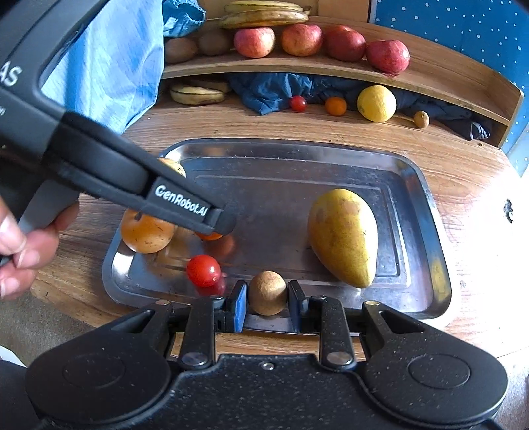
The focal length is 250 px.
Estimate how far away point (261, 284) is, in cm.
13.5
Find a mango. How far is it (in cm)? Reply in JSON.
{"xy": [344, 236], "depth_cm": 15.4}
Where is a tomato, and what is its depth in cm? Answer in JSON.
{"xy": [203, 270], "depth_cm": 16.9}
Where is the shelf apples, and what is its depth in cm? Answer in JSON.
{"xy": [255, 41], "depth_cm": 27.9}
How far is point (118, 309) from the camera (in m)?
0.167
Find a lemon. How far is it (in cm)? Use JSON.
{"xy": [376, 103], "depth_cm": 28.1}
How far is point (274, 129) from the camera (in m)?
0.302
